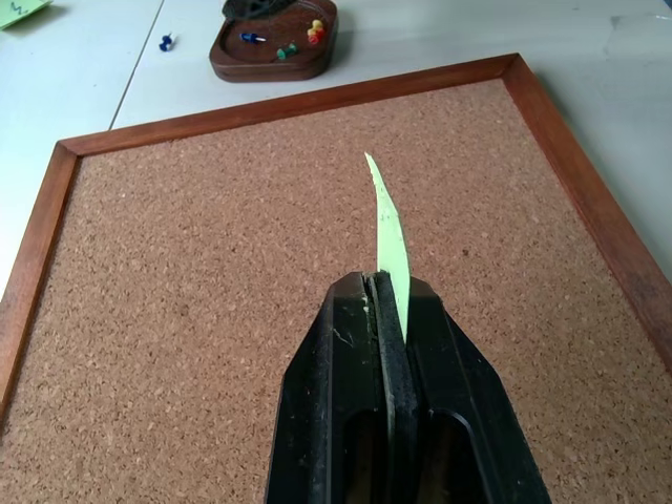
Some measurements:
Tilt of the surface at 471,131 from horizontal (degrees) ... 3
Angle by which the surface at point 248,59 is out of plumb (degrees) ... 79
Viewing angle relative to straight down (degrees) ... 34
